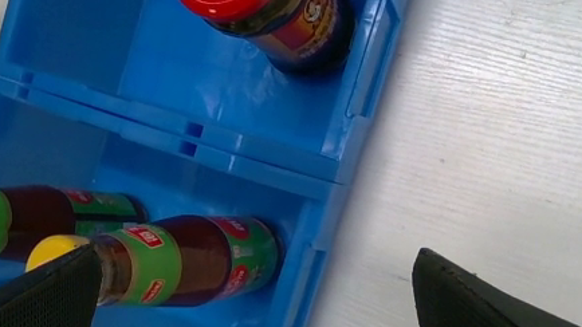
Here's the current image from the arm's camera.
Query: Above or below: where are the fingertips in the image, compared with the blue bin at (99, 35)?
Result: below
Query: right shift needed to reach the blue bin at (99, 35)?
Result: no
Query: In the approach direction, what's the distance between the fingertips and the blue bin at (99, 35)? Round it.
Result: roughly 0.27 meters
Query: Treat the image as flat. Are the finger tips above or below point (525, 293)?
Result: above
